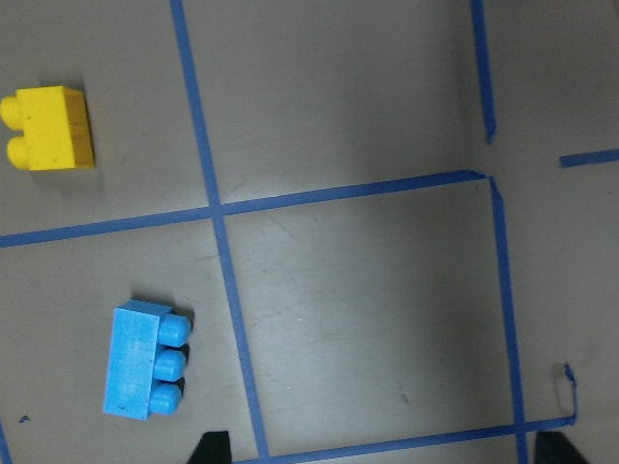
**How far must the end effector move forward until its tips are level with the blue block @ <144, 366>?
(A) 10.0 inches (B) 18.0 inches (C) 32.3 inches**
(A)

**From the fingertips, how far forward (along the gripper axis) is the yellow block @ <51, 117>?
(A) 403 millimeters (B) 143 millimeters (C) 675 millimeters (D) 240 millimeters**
(D)

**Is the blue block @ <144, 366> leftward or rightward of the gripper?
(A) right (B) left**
(B)

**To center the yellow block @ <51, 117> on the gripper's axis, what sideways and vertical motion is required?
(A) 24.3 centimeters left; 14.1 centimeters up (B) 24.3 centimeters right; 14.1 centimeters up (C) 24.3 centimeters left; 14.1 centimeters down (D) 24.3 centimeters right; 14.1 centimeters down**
(A)

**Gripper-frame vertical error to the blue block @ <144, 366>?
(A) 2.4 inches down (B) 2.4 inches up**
(A)

